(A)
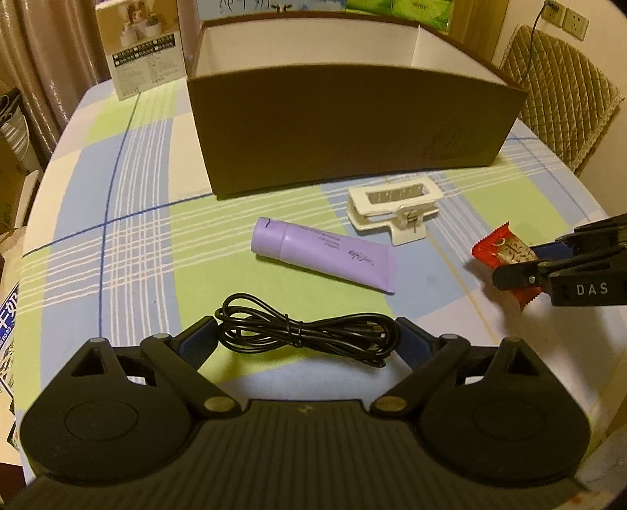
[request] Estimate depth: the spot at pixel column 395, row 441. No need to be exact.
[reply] 5 cm.
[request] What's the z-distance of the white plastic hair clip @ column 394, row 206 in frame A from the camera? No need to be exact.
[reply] 23 cm.
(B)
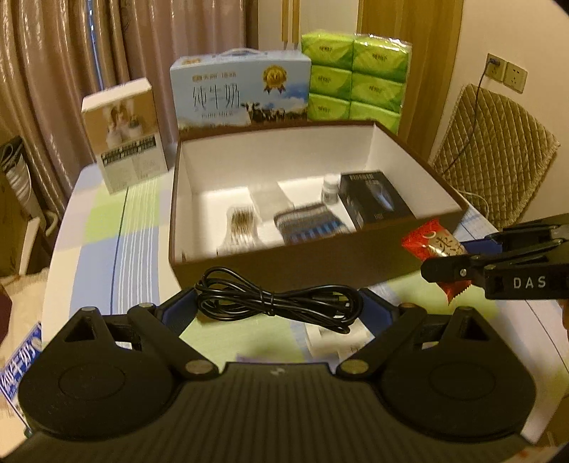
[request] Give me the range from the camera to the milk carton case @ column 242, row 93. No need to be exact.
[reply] 46 cm.
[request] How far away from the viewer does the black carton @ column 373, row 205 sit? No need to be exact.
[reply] 37 cm.
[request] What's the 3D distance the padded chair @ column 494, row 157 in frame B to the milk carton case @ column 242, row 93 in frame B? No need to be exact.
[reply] 83 cm.
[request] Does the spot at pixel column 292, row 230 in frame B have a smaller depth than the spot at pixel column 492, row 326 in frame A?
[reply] Nope.
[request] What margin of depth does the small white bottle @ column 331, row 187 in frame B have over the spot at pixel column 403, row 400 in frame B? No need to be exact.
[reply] 36 cm.
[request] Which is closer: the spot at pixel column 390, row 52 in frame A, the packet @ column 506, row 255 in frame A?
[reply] The packet @ column 506, row 255 in frame A.
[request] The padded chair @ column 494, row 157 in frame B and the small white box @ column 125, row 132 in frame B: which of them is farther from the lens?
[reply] The padded chair.
